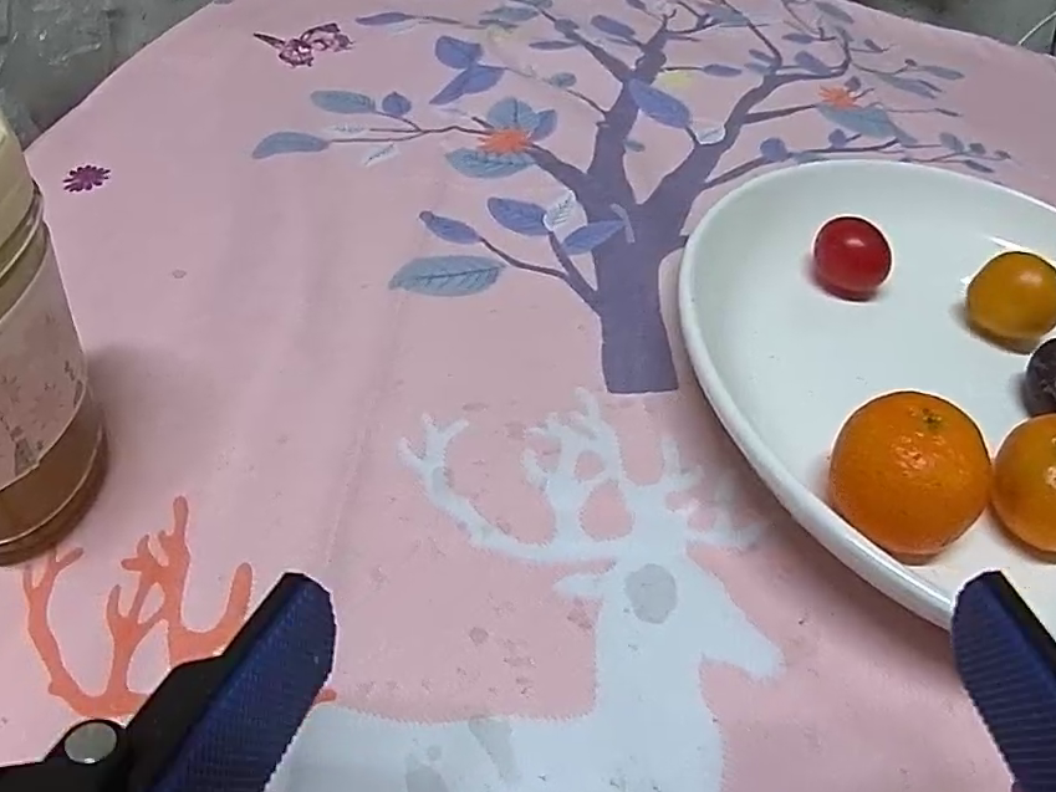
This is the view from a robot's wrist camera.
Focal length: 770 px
Would a ruler show the red cherry tomato @ column 852, row 256 as wider than 0.64 inches? Write 1 for yes and 0 for no. 1
Give the 3D distance separating the white oval plate @ column 753, row 300 and the red cherry tomato @ column 852, row 256. (Unit: inches) Just the number. 1.8
please estimate depth for the white oval plate @ column 753, row 300
(Unit: inches) Just the number. 10.9
